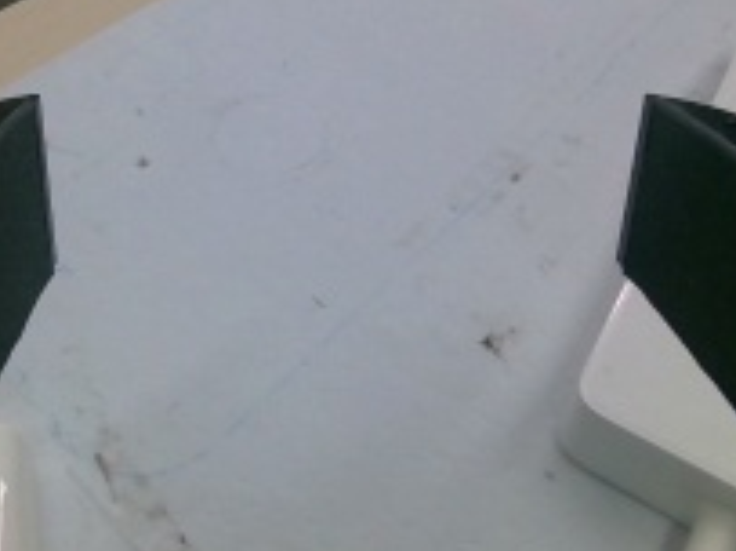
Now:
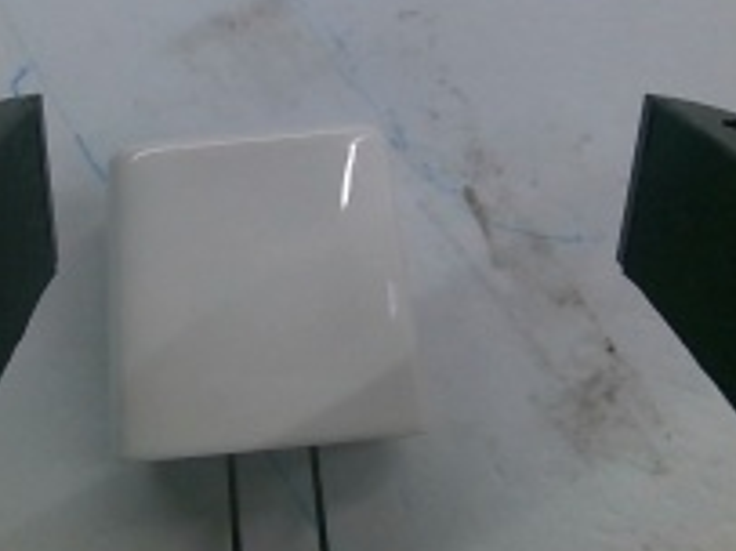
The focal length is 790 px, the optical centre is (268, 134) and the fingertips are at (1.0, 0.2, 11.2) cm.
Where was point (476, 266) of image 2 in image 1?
[100, 504]
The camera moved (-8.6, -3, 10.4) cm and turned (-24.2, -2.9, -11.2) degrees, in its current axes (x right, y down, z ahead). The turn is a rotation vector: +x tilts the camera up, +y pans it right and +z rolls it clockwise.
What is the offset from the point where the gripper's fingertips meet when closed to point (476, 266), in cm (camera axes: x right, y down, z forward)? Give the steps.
In image 1: (100, 504)
Lens distortion: small
Without the rotation = (100, 504) rotated by (24.2, 2.9, 11.2) degrees = (123, 115)
Shift in x = 123 - 476 = -353 px
Pixels from centre = 123 - 268 = -145 px
Depth = (focal length * move right - pixels from centre * move ahead) / shift = (790 * (-8.6) - (-145) * 10.4) / (-353) = (-6794 - (-1508)) / (-353) = -5286 / (-353) = 15.0 cm
Right of the camera = (x - centre x) * depth / focal length = (476 - 268) * 15.0 / 790 = 3.9 cm
Down from the camera = (y - centre y) * depth / focal length = (266 - 134) * 15.0 / 790 = 2.5 cm
From the fingertips = (right, down, depth) - fingertips = (3.9, 2.5, 15.0) - (1.0, 0.2, 11.2) = (2.9, 2.3, 3.8) cm
Between the fingers? no
